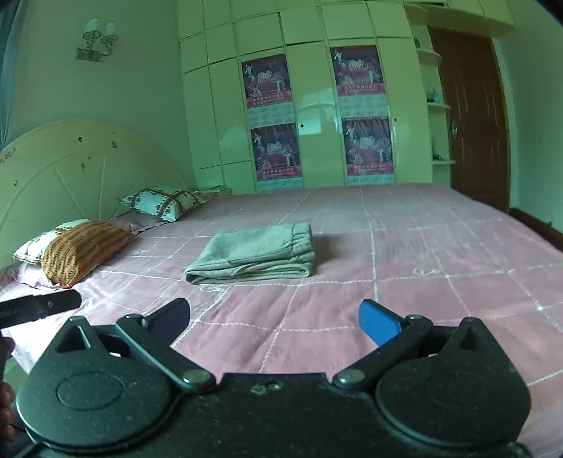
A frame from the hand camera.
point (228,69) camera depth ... 2115 mm
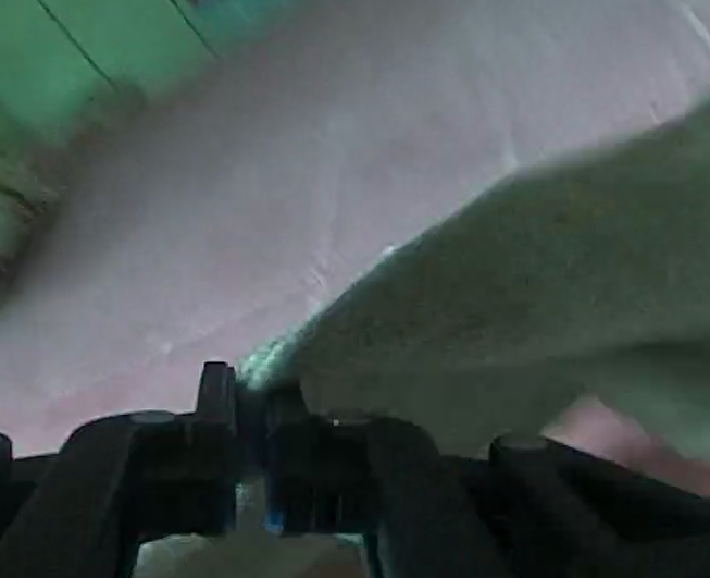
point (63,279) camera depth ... 1031 mm
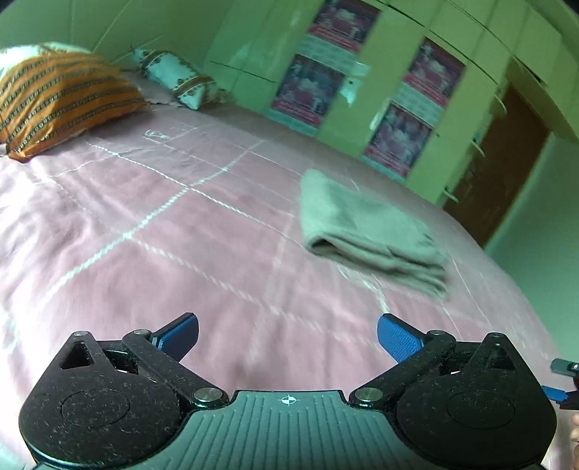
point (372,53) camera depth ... 1679 mm
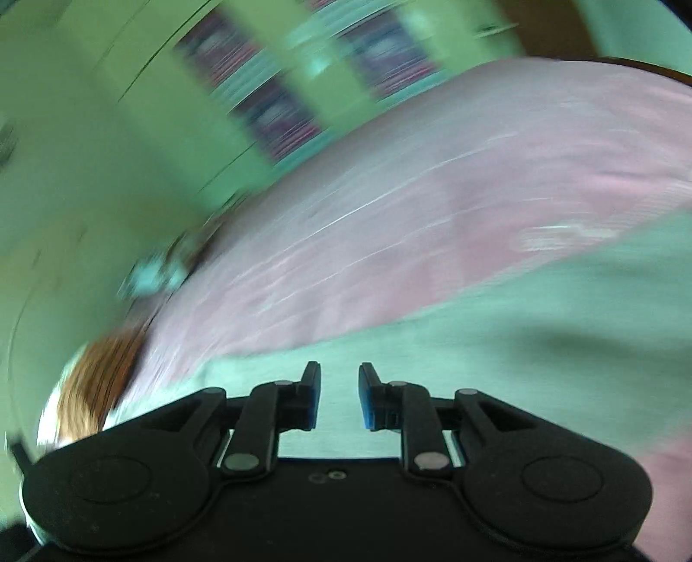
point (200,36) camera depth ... 1516 mm
